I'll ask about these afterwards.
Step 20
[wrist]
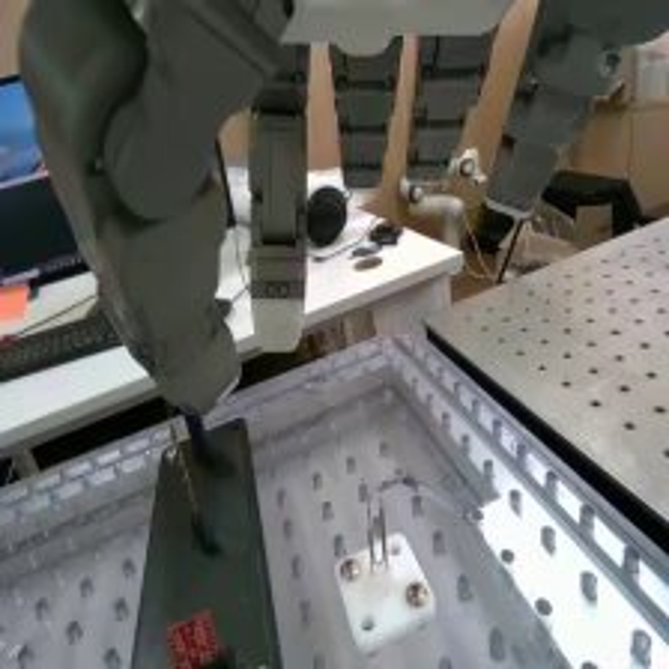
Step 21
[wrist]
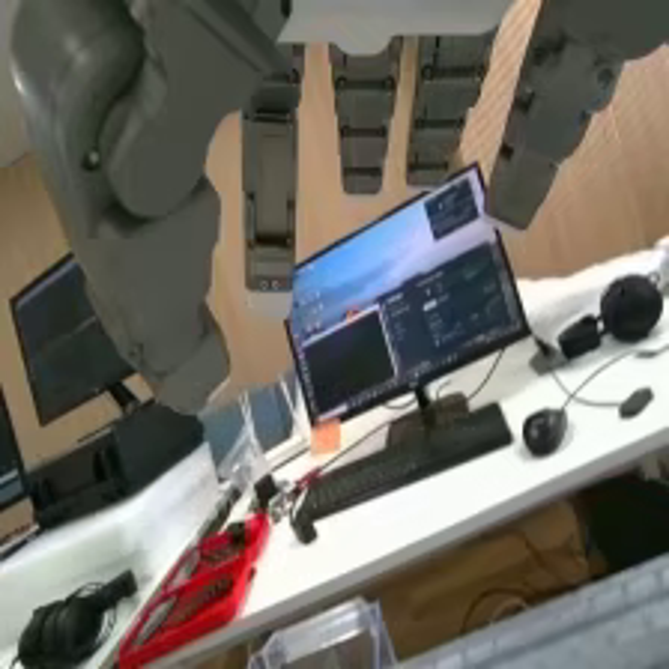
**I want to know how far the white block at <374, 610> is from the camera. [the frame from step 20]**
7.4 inches.

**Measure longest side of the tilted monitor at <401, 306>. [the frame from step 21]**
20.7 inches.

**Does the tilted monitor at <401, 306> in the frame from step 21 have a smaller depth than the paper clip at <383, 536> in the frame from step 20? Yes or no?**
No.

